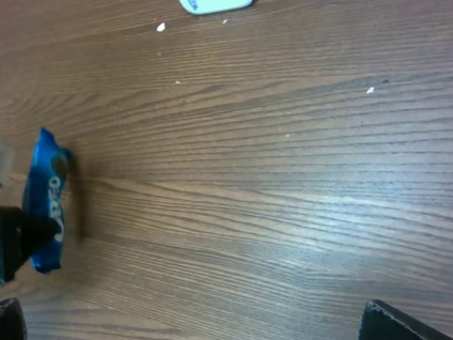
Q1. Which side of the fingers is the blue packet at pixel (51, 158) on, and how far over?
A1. 175 millimetres to the left

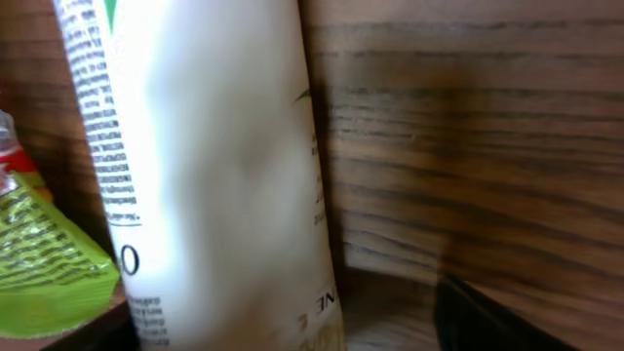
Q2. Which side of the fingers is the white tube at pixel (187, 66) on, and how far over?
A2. 23 millimetres to the left

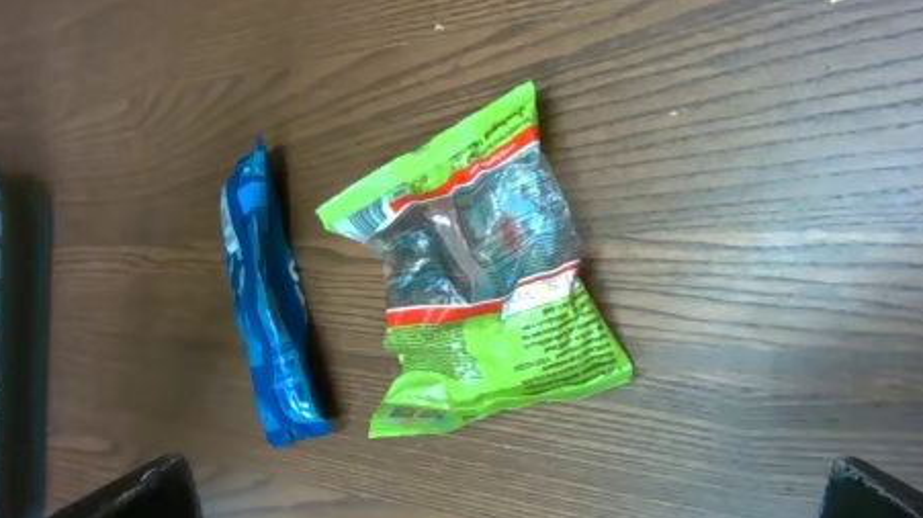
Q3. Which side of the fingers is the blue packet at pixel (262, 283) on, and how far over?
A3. 155 millimetres to the left

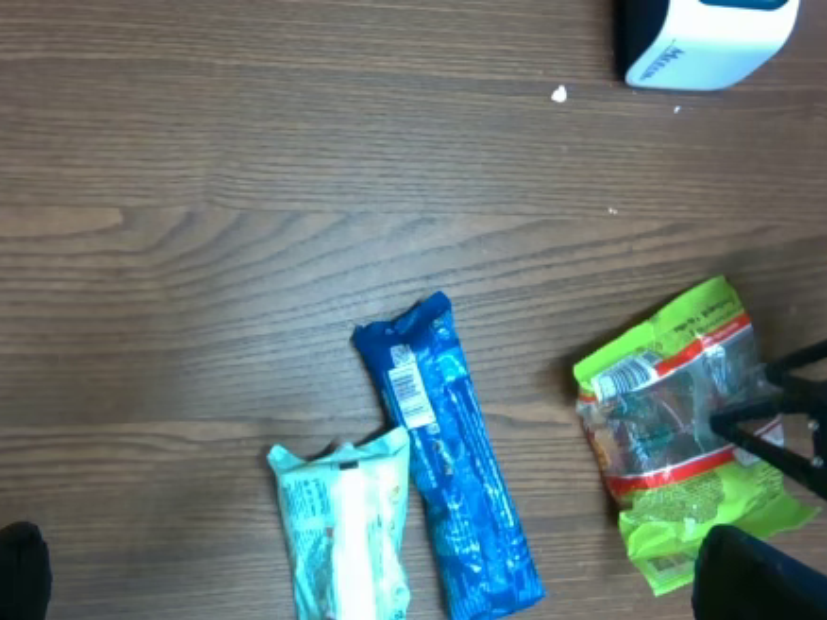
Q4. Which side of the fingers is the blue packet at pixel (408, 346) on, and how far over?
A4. 27 millimetres to the right

